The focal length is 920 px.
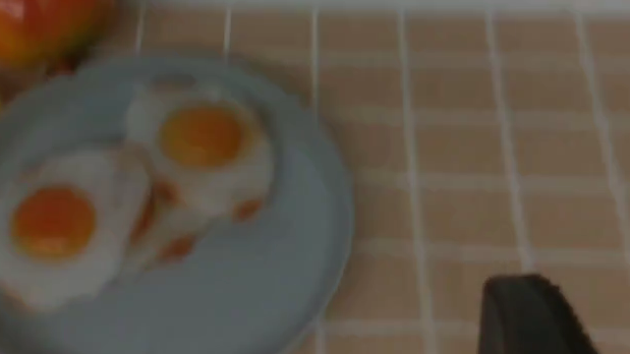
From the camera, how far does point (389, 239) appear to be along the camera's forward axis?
437mm

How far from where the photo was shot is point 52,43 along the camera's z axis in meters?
0.44

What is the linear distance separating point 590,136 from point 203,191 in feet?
0.65

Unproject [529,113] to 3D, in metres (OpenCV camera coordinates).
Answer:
(0.110, -0.033, 0.481)

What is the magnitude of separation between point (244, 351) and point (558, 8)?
266mm

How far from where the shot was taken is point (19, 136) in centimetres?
44.4

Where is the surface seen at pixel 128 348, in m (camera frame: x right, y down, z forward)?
(-0.081, 0.074, 0.401)

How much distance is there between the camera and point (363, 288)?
1.388 ft

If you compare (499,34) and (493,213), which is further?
(499,34)

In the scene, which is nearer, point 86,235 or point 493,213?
point 86,235

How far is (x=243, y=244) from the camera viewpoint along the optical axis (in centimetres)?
42.9

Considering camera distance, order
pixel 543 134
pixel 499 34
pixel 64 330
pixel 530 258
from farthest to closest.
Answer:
pixel 499 34, pixel 543 134, pixel 530 258, pixel 64 330

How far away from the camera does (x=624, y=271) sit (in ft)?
1.42

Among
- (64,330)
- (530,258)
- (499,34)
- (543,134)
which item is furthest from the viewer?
(499,34)

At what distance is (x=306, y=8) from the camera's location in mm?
519

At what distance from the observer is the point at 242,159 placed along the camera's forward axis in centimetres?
44.1

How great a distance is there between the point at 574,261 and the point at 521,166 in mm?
55

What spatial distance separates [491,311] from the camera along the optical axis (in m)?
0.10

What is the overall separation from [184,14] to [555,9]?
207 millimetres

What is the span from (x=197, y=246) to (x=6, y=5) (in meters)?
0.15

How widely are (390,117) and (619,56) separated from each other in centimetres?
13.1

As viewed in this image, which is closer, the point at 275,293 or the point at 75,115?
the point at 275,293

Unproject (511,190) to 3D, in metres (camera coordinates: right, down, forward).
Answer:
(0.094, 0.006, 0.455)
